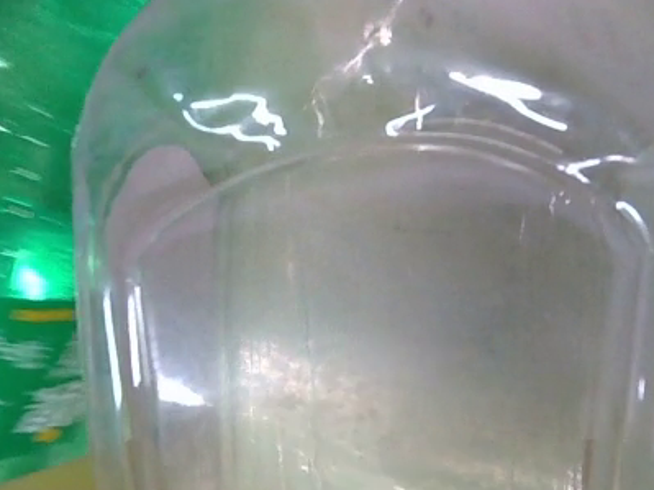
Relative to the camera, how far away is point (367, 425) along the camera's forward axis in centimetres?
6.5

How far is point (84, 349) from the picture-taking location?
0.393 feet

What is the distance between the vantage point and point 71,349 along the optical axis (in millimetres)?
122

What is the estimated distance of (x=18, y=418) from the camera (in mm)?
120

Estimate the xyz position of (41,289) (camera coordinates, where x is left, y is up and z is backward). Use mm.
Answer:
(49, -8, -115)

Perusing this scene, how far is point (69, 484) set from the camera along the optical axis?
77 mm

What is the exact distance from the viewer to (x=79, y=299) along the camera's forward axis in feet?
0.386

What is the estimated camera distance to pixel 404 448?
64 mm

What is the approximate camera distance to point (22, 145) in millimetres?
111

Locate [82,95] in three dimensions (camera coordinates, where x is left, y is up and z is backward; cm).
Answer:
(4.3, 2.6, -11.4)

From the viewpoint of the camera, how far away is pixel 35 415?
12.2 cm
